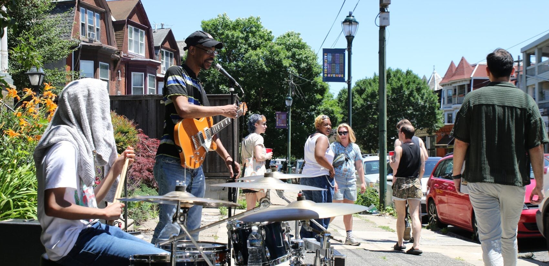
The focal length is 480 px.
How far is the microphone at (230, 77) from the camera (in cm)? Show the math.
Edges: (215, 63), (241, 89)
Actual span parallel to the image plane ≈ 39.7 cm
Apparent span = √((241 − 215)² + (89 − 63)²) = 37 px
Distance = focal length × actual span / apparent span = 480 × 39.7 / 37 = 515.0 cm
